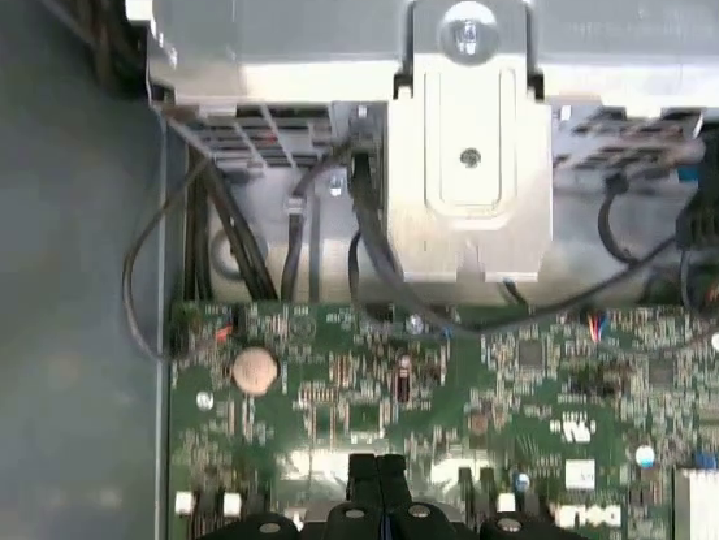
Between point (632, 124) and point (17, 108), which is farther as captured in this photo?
point (632, 124)

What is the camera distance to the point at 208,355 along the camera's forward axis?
0.231m

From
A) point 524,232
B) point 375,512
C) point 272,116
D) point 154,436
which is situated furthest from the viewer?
point 154,436

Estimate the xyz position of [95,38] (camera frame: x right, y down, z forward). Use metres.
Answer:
(-0.080, -0.071, 0.155)

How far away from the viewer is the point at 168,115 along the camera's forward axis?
166 mm

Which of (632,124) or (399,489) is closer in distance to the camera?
(399,489)

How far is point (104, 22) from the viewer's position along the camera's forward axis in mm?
151

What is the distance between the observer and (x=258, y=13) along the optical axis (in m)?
0.155

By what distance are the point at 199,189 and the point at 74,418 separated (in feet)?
0.409

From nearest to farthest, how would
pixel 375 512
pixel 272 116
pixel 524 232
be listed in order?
pixel 375 512, pixel 524 232, pixel 272 116

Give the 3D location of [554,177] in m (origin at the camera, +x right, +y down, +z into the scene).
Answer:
(0.092, -0.043, 0.245)

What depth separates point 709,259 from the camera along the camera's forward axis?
0.776 ft

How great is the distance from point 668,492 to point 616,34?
7.62 inches

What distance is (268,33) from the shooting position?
15.5 cm

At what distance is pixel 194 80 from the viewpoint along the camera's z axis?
6.14 inches

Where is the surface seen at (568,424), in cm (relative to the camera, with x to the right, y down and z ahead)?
(9.3, 6.9, 23.0)

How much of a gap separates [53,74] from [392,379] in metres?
0.169

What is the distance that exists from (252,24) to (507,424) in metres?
0.189

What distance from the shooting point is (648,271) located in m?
0.242

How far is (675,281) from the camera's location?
23.4 cm

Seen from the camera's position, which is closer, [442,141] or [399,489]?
[399,489]

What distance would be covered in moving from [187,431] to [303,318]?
7.3 centimetres

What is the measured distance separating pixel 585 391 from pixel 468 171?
0.132 metres
